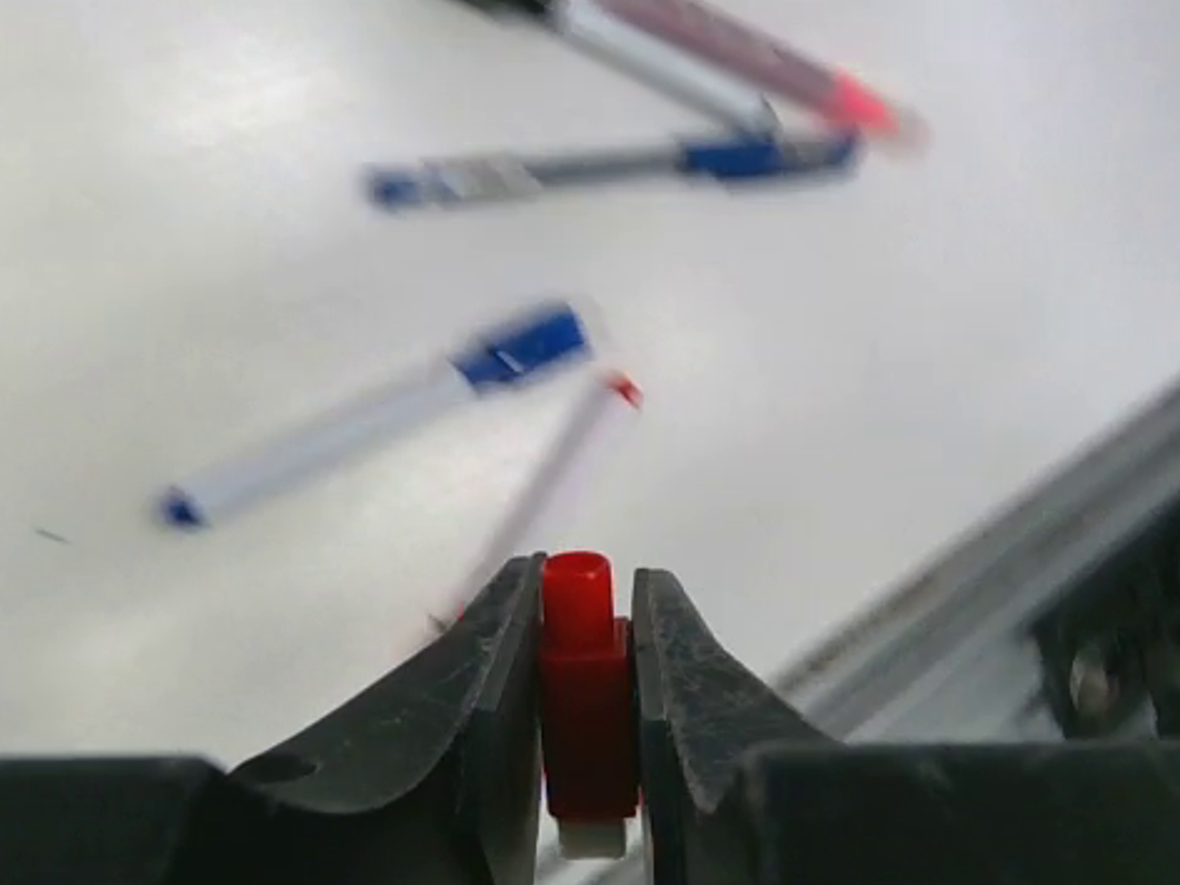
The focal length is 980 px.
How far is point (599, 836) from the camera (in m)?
0.130
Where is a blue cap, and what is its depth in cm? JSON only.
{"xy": [542, 337], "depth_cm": 24.0}
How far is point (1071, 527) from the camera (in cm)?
38.5
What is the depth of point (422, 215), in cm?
22.9
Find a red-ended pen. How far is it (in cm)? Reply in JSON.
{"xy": [642, 1], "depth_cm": 24.5}
